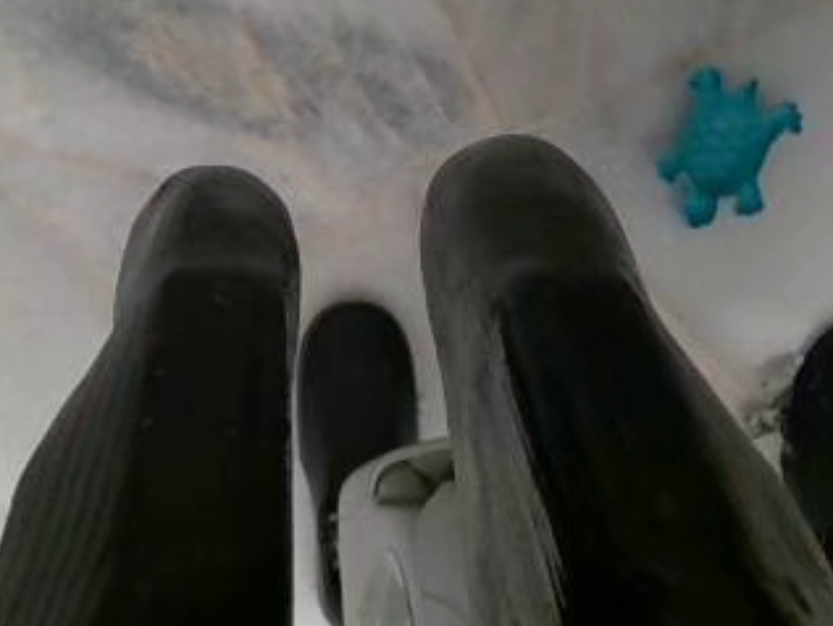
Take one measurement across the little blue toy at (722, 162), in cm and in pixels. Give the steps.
True span ~ 9.3 cm
Edge pixels: (699, 227), (752, 81)
Span in pixels = sqrt((752 - 699)**2 + (227 - 81)**2) = 155 px
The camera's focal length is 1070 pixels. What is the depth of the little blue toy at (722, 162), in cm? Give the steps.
Distance = focal length * true span / span in pixels = 1070 * 9.3 / 155 = 64.2 cm
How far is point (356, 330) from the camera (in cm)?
64.2
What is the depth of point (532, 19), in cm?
65.9
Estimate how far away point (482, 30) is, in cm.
65.9
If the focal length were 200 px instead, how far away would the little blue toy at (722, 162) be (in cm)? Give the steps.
Distance = focal length * true span / span in pixels = 200 * 9.3 / 155 = 12.0 cm
